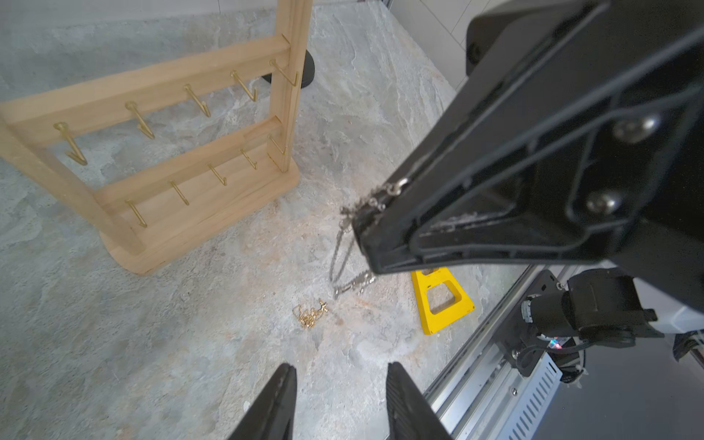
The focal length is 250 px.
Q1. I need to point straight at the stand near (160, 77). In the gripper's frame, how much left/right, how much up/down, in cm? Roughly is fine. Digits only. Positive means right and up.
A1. [-13, 10]

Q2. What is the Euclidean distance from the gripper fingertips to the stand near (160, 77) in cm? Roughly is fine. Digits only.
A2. 21

